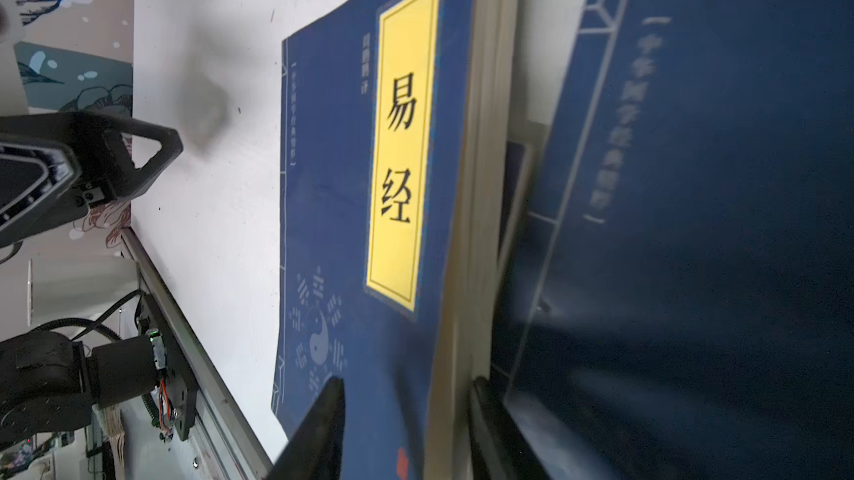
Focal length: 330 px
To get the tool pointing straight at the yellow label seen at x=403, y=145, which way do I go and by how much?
Right 0.00 m, up 0.05 m

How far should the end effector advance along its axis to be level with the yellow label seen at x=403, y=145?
About 0.05 m

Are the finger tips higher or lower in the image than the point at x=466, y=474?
Higher

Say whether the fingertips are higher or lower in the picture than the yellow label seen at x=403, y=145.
Lower

